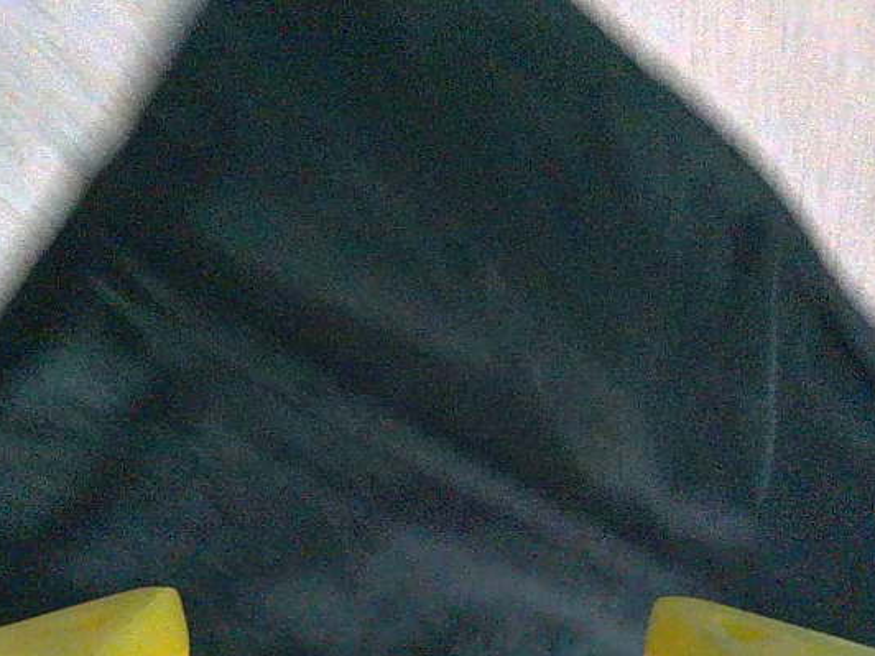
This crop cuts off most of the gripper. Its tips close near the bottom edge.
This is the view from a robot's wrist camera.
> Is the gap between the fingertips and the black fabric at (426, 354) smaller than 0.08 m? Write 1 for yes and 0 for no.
0
